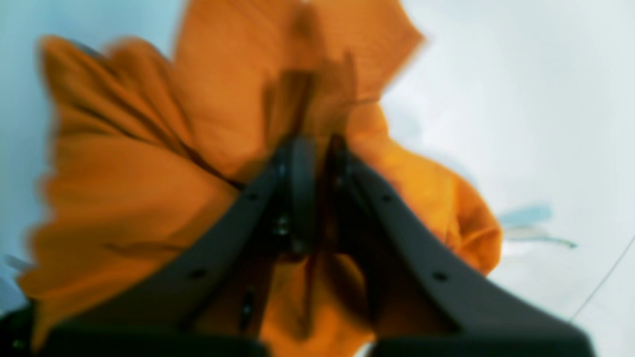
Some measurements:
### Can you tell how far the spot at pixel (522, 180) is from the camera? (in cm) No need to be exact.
Estimated at 14 cm.

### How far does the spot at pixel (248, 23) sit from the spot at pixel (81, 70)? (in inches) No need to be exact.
I'd say 3 in.

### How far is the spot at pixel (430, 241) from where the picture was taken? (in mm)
Looks like 67 mm.

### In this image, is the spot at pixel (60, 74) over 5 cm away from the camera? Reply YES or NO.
YES

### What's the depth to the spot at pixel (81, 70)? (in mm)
Its depth is about 119 mm.

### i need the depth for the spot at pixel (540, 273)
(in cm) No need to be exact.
The depth is 16 cm.

